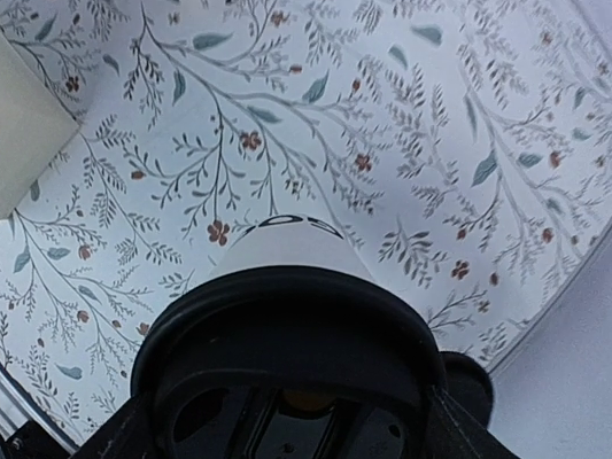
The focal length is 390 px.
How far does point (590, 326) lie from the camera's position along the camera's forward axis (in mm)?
331

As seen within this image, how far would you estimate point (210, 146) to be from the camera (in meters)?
0.29

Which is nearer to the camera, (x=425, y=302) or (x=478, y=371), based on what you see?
(x=478, y=371)

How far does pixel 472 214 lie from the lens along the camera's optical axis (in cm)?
32.2

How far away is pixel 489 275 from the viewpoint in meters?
0.33

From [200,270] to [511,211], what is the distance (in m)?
0.28

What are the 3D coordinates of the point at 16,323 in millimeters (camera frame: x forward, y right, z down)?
(283, -263, 89)

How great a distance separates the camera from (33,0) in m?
0.26

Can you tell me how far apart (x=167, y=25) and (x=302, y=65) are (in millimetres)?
119

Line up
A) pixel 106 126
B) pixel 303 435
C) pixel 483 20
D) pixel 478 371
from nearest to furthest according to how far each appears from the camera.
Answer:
1. pixel 303 435
2. pixel 478 371
3. pixel 106 126
4. pixel 483 20

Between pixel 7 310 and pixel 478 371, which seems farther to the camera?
pixel 7 310

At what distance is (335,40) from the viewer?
295 mm

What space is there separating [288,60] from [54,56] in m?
0.21

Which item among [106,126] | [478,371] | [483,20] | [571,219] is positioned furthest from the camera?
[571,219]

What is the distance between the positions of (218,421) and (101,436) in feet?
0.09

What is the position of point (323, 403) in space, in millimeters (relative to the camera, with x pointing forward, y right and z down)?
(87, 4, 41)

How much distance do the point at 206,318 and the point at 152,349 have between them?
17 mm

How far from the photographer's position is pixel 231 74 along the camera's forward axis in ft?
0.95

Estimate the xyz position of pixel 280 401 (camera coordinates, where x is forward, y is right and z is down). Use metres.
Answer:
(0.085, -0.006, 0.040)

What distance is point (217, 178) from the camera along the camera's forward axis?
0.29 metres

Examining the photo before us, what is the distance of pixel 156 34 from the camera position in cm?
27.8

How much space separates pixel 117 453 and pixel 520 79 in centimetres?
39.9
